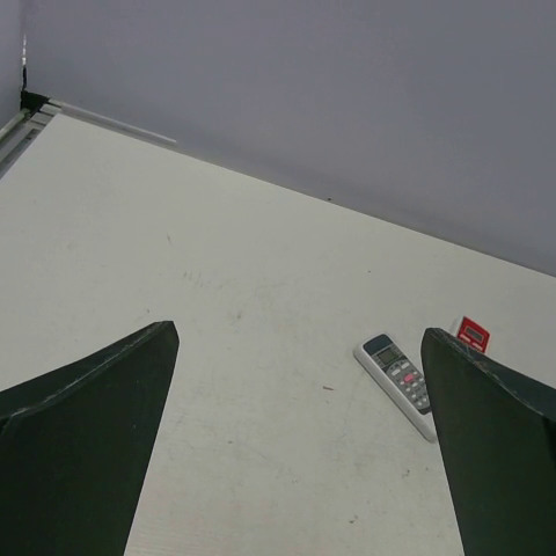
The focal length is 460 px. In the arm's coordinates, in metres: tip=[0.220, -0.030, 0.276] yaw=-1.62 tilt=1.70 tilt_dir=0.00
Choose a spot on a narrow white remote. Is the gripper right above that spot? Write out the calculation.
Narrow white remote: pixel (382, 359)
Going straight down, the gripper lands: below the image
Gap right in the image ≈ 0.189 m
Gap up in the image ≈ 0.224 m
Image right, in the arm's axes = (cos(yaw), sin(yaw)) = (cos(-1.62), sin(-1.62)) = (-0.049, -0.999)
Image up, in the arm's axes = (-sin(yaw), cos(yaw)) = (0.999, -0.049)
Move = gap right × image right + gap up × image up = 0.189 × (-0.049, -0.999) + 0.224 × (0.999, -0.049) = (0.215, -0.200) m
Goal = tip + move = (0.220, -0.030) + (0.215, -0.200) = (0.435, -0.230) m
Distance to move = √(0.215² + (-0.200)²) = 0.294 m
Lined up (within 0.02 m)? 0.294 ≥ 0.02, so no
